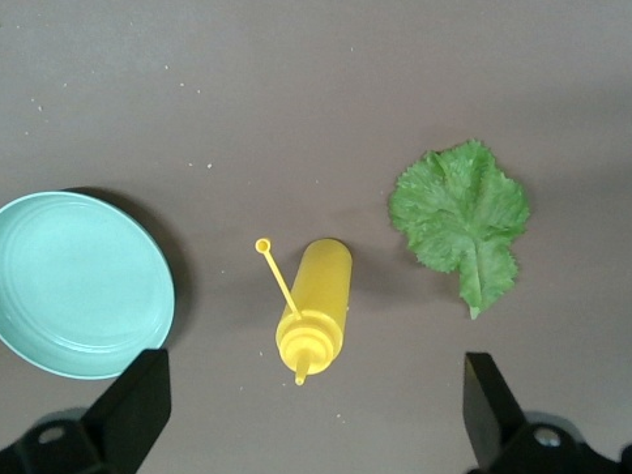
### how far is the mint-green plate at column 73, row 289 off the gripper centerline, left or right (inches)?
10.6 inches left.

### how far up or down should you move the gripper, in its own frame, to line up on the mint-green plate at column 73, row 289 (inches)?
Move 3.5 inches down.

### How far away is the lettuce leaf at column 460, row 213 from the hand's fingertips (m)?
Approximately 0.311 meters.

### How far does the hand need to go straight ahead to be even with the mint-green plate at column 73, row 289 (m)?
0.335 meters or so.

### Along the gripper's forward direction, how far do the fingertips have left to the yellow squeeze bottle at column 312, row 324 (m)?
Still 0.174 meters.

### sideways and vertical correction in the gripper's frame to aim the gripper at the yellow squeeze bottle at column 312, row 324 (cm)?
Shift 1.6 centimeters left and 5.9 centimeters down.

